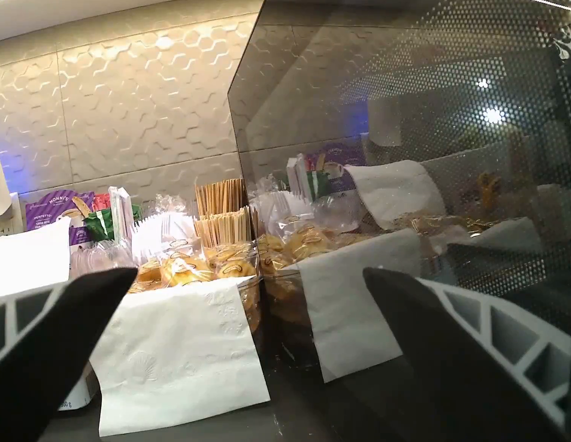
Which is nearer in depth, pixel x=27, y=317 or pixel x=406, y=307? Pixel x=27, y=317
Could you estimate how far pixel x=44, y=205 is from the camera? 27.2 in
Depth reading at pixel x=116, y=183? 28.7 in
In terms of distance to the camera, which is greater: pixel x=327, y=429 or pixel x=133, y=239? Pixel x=133, y=239
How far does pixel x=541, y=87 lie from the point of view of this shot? 3.8 in
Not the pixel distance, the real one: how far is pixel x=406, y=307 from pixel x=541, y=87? 2.8 in
